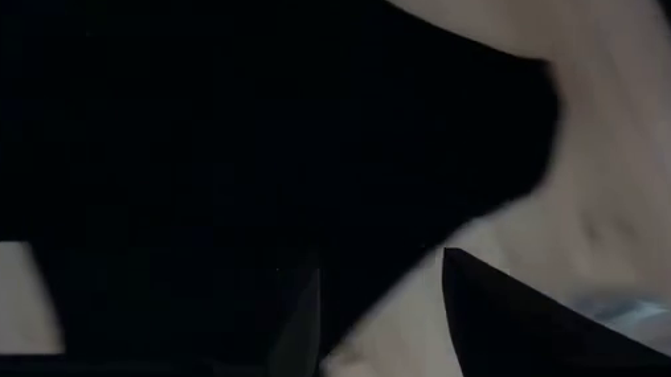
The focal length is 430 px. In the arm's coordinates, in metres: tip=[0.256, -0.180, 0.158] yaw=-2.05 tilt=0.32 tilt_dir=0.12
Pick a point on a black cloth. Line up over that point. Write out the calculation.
Black cloth: pixel (179, 98)
Going straight down, the gripper lands at: (405, 194)
Offset right in the image ≈ -0.152 m
Offset up in the image ≈ 0.063 m
Image right, in the arm's axes = (cos(yaw), sin(yaw)) = (cos(-2.05), sin(-2.05)) = (-0.461, -0.887)
Image up, in the arm's axes = (-sin(yaw), cos(yaw)) = (0.887, -0.461)
Move = offset right × image right + offset up × image up = -0.152 × (-0.461, -0.887) + 0.063 × (0.887, -0.461) = (0.126, 0.106) m
Goal = tip + move = (0.256, -0.180) + (0.126, 0.106) = (0.382, -0.074) m
Length of the move = √(0.126² + 0.106²) = 0.165 m
Lined up already (within 0.02 m)? 0.165 ≥ 0.02, so no
